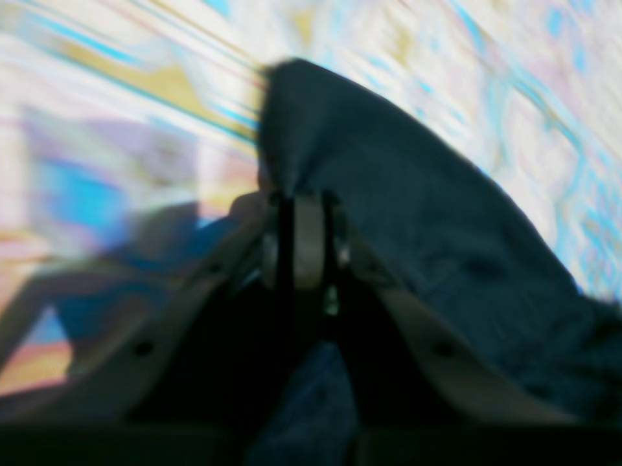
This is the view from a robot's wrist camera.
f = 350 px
camera range to the point at <57, 299>: 0.098m.
sensor-to-point at <120, 279> distance: 0.106m.
the point at <183, 76> distance to camera: 0.108m.
